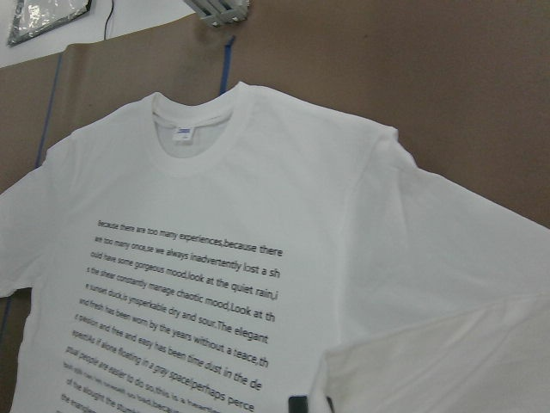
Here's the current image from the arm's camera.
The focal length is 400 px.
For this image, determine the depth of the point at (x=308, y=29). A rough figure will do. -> approx. 46 centimeters
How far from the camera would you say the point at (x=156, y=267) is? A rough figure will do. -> approx. 50 centimeters
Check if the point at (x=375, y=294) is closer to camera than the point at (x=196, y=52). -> yes
